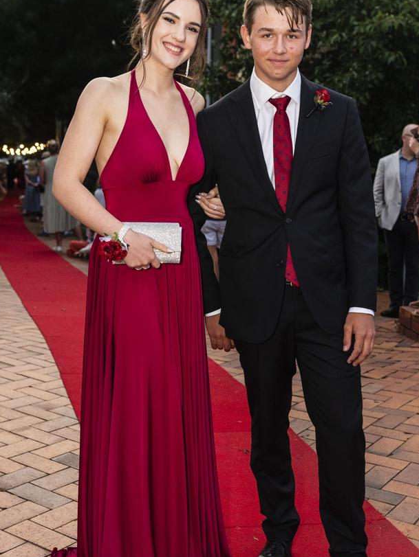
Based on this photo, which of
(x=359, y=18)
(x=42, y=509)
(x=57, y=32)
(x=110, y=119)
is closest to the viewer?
(x=110, y=119)

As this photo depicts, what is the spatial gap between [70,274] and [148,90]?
9272 mm

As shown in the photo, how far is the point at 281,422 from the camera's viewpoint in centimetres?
306

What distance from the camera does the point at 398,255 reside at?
8631 millimetres

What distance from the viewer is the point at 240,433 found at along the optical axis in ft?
15.4

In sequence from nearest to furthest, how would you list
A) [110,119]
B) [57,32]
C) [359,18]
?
[110,119]
[359,18]
[57,32]

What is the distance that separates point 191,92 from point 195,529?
1676 mm

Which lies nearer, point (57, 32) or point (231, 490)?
point (231, 490)

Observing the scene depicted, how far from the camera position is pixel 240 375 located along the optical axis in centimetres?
615

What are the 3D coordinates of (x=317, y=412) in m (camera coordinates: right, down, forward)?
(0.40, 0.49, 2.83)

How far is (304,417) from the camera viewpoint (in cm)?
500

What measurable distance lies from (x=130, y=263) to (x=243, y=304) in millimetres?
499

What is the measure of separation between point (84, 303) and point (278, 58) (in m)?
6.85

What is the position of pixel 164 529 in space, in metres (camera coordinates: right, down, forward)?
(-0.16, 0.90, 2.79)

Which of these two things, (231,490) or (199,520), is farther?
(231,490)

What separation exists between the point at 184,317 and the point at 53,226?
1296 cm

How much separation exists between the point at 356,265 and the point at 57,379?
365cm

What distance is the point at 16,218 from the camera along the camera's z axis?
2452cm

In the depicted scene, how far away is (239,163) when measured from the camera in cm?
285

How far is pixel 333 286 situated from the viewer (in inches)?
110

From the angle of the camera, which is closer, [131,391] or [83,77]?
[131,391]

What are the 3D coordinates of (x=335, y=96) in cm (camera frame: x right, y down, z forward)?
(46, -67, 283)

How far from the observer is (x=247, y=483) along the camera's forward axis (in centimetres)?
391
